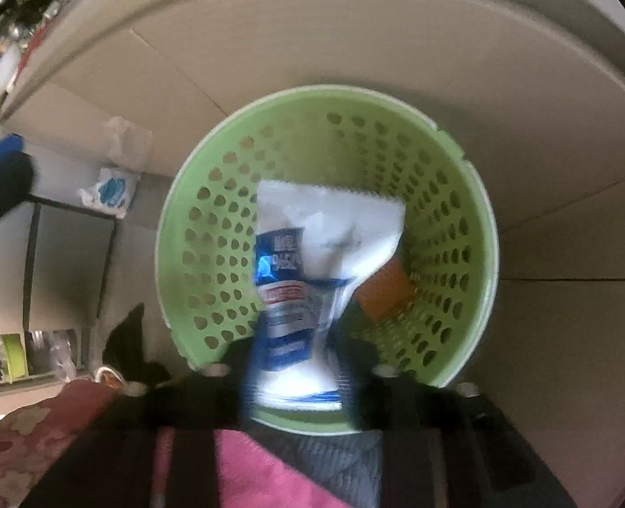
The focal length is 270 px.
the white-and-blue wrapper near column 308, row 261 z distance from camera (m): 0.102
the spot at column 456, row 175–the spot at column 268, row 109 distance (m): 0.153
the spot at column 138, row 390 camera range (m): 0.063
